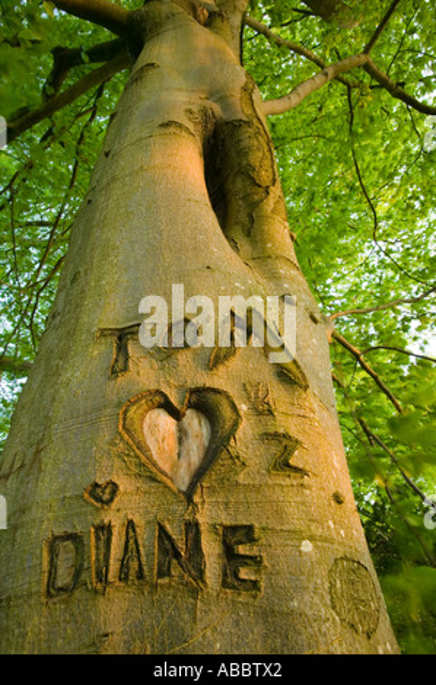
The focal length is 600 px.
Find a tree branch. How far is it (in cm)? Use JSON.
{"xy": [69, 95], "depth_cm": 292.9}
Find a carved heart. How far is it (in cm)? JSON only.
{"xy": [180, 433], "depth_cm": 111.8}
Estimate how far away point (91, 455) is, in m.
1.06
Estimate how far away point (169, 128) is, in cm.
182.5
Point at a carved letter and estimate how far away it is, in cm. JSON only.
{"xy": [181, 558], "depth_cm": 94.4}
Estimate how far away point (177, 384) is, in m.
1.13
